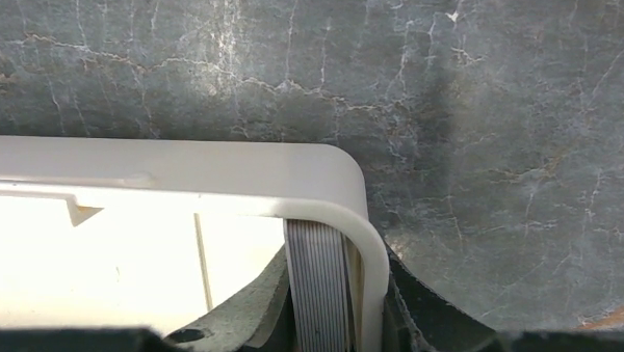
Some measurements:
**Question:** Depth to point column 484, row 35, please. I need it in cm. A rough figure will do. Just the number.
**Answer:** 13

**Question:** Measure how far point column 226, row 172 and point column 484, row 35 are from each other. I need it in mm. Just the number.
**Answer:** 85

